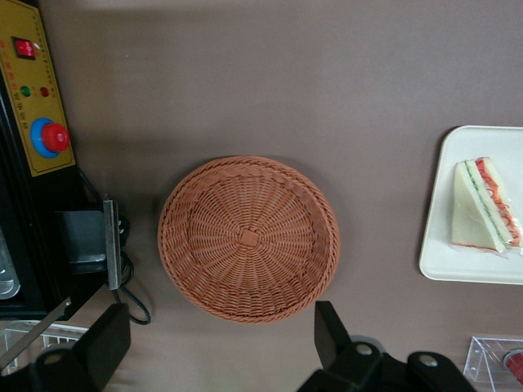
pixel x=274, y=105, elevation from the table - 0.0 cm
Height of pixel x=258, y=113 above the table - 0.0 cm
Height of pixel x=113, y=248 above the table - 7.8 cm
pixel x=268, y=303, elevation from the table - 3.5 cm
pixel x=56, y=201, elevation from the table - 7.3 cm
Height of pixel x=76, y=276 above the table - 7.7 cm
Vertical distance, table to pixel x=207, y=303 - 4.8 cm
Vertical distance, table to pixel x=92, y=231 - 6.4 cm
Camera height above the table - 51.3 cm
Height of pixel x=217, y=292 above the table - 2.8 cm
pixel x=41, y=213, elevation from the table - 10.8 cm
